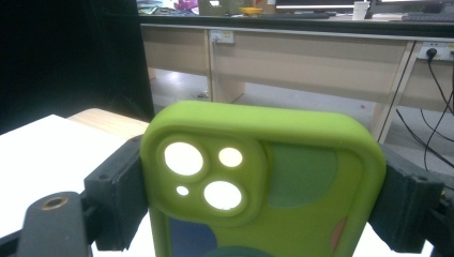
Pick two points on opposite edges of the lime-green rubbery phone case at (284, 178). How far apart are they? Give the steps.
True span: about 7.8 cm
Endpoints: (145, 178), (383, 178)
Apparent span = 383 - 145 = 238 px
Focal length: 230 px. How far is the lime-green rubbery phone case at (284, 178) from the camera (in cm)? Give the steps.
Depth = focal length * true span / apparent span = 230 * 7.8 / 238 = 7.5 cm
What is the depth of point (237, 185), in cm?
7.7
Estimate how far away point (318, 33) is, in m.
1.18
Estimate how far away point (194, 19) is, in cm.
125.7
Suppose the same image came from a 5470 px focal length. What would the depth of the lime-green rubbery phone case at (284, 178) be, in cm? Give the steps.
Depth = focal length * true span / apparent span = 5470 * 7.8 / 238 = 179.3 cm
